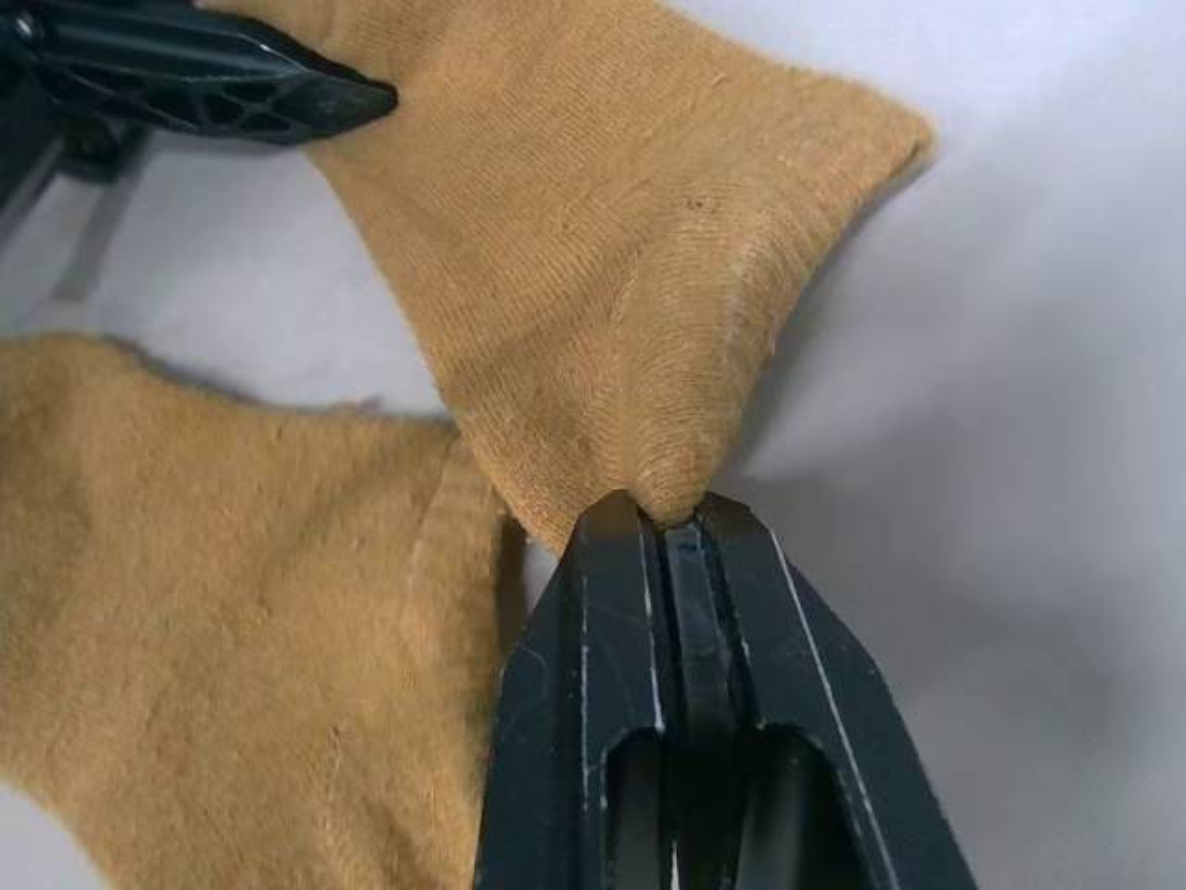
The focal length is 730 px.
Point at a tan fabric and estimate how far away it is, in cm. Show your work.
Pixel: (599, 199)
Edge pixels: (396, 290), (800, 70)
Apparent span = sqrt((800 - 396)^2 + (290 - 70)^2) = 460 px
Actual span: about 7.5 cm
Depth = focal length * actual span / apparent span = 730 * 7.5 / 460 = 11.9 cm
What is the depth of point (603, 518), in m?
0.079
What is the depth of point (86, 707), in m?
0.116
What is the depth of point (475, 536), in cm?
10.5
